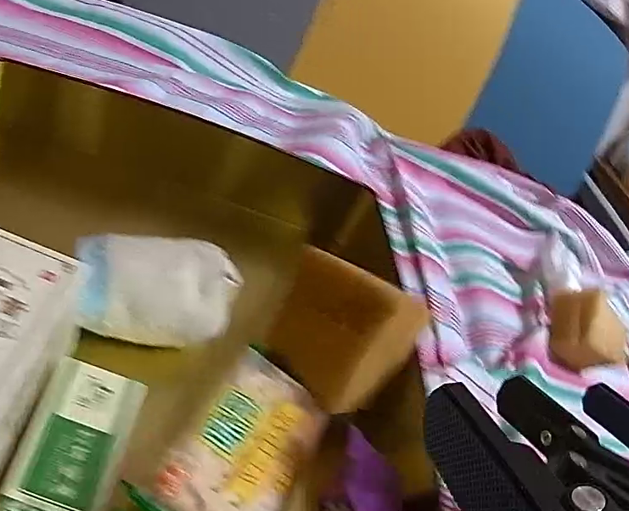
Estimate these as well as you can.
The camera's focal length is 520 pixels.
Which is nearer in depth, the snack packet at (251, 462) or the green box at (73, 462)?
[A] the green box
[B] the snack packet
[A]

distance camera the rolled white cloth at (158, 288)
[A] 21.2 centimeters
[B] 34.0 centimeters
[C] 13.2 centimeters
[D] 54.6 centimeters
[A]

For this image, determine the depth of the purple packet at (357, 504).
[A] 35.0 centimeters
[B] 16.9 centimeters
[B]

